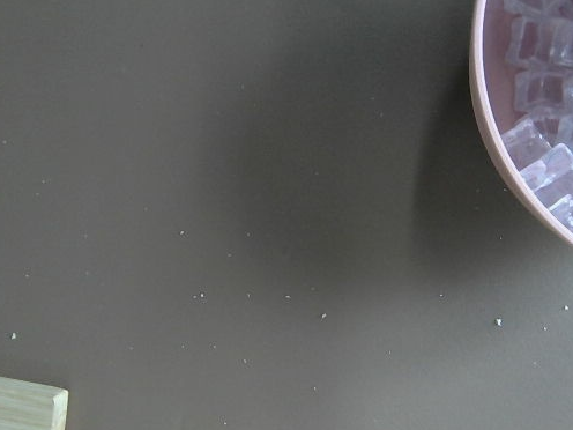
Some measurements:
Are the camera and the spot at pixel 391,24 less than 20 centimetres apart? Answer yes or no. Answer: no
What is the direct line distance between the spot at pixel 426,165 and the spot at pixel 59,31? Tell me briefly. Answer: Straight line: 23.4 centimetres.
Distance of the spot at pixel 347,362 from camera < 20 centimetres? Answer yes or no. Answer: no
Report the depth value at the spot at pixel 511,184. Tell me briefly. Answer: Approximately 21.8 centimetres.
Is the spot at pixel 426,165 more than 20 centimetres from where the picture was taken? Answer yes or no. Answer: yes
For this image, determine the depth of the spot at pixel 230,180. Tell me briefly. Answer: Looks like 31.6 centimetres.
